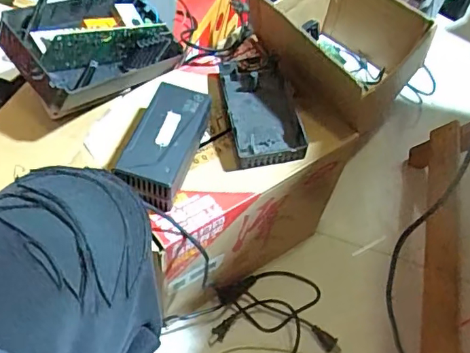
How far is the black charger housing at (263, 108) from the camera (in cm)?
70.2
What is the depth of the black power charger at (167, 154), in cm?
61.8
